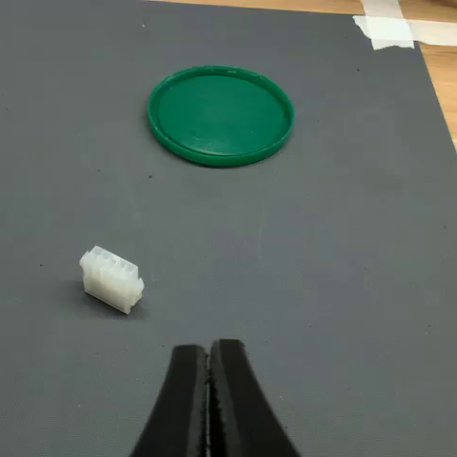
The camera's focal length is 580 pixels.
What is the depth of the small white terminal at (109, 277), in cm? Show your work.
True size: about 3.2 cm
Opposite edges: (79, 261), (142, 296)
Size in pixels = sqrt((142 - 79)^2 + (296 - 261)^2) = 72 px
Depth = focal length * true size / size in pixels = 580 * 3.2 / 72 = 25.8 cm
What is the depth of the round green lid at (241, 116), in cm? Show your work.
True size: about 8.6 cm
Opposite edges: (147, 116), (294, 116)
Size in pixels = 294 - 147 = 147 px
Depth = focal length * true size / size in pixels = 580 * 8.6 / 147 = 33.9 cm
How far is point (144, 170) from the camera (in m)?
0.315
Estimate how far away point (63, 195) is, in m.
0.301
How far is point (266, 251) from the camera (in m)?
0.282
